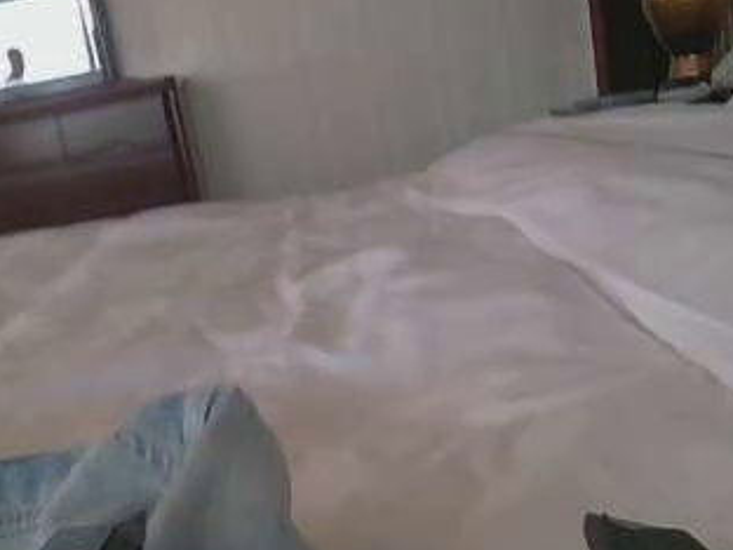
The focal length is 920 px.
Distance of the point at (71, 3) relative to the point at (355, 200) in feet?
7.5
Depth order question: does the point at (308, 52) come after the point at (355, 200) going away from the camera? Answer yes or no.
yes
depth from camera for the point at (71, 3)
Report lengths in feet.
10.9
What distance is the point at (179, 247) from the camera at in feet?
4.0
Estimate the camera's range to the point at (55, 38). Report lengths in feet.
10.9
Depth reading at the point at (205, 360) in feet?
2.3
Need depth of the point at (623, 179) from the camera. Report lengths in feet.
2.6
